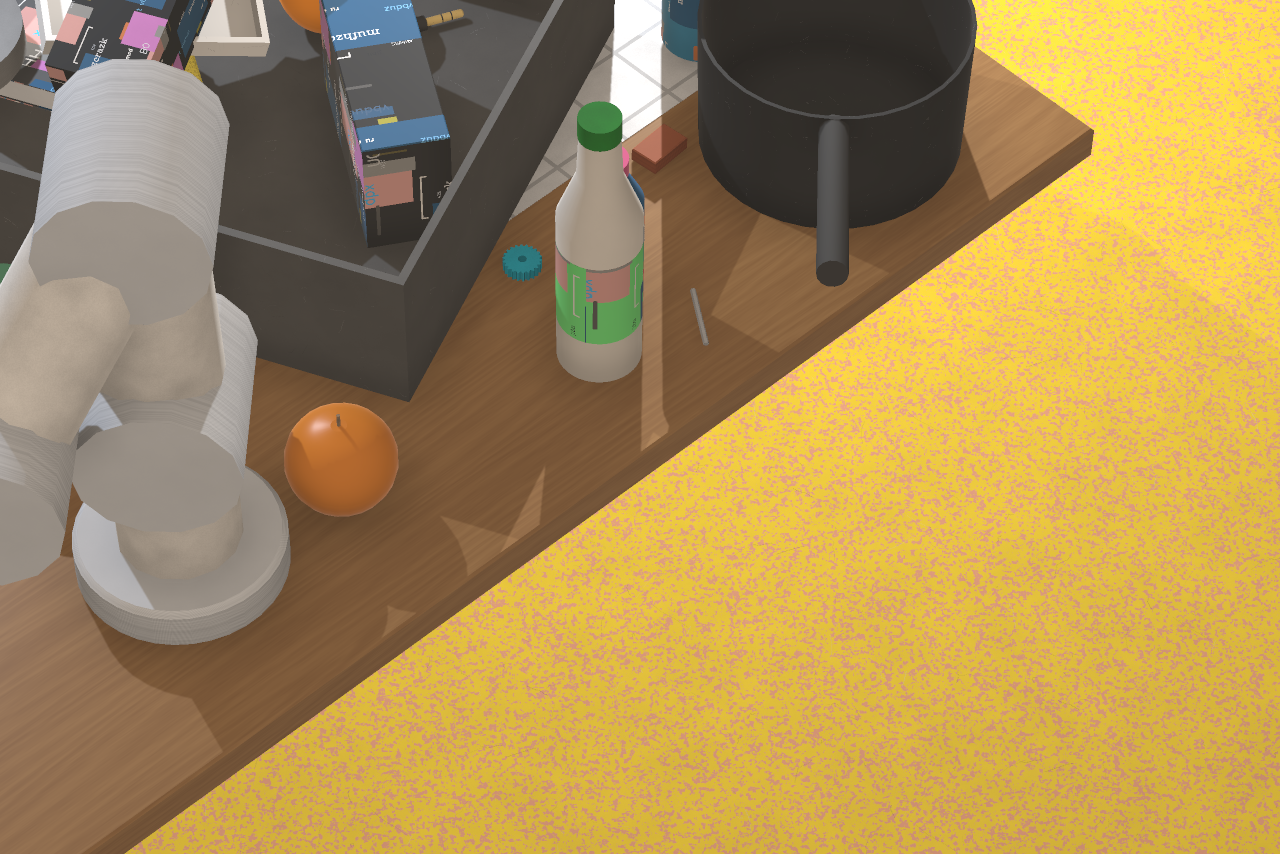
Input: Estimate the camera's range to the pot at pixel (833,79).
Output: 3.03 m.
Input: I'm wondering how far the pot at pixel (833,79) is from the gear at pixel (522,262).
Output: 0.30 m.
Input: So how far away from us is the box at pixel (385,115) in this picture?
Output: 2.86 m.
